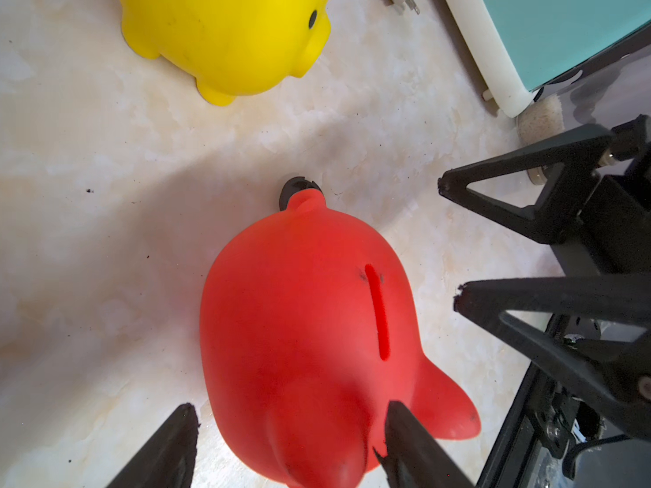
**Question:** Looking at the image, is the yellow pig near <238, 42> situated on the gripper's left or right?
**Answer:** The answer is left.

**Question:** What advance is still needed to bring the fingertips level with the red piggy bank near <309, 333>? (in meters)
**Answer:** Looks like 0.016 m.

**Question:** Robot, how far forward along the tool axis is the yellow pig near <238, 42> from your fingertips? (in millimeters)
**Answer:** I'd say 109 mm.

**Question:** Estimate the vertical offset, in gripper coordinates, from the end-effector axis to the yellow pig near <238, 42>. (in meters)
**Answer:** You'd move 0.108 m up.

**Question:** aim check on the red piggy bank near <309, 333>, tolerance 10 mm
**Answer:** no

